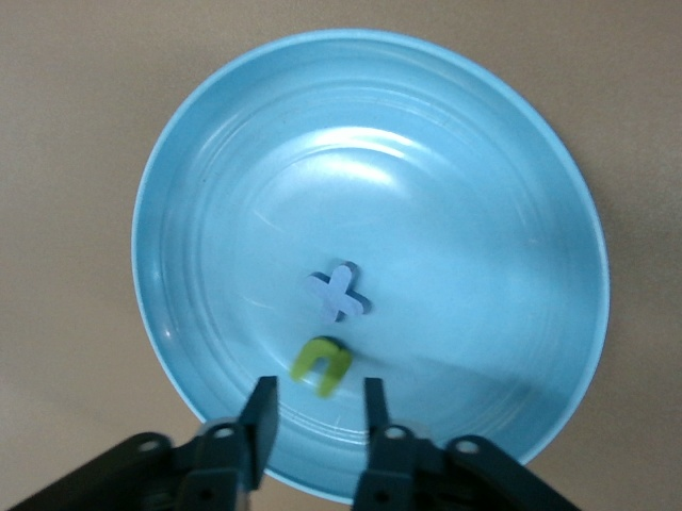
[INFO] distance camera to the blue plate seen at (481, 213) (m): 0.16
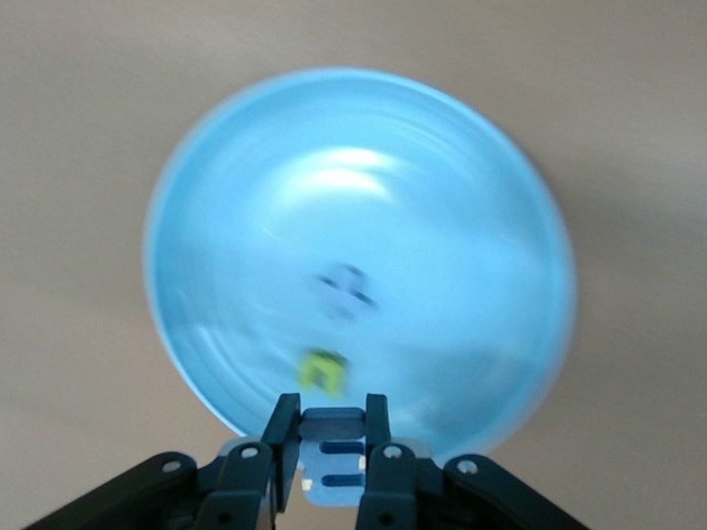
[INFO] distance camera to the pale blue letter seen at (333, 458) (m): 0.15
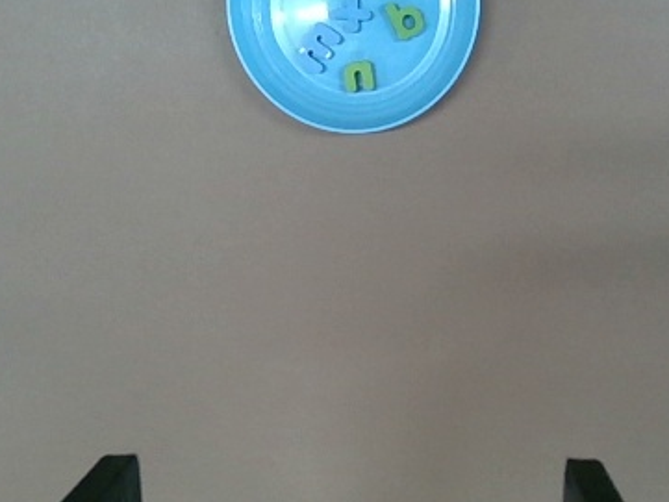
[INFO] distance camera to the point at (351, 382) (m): 0.66
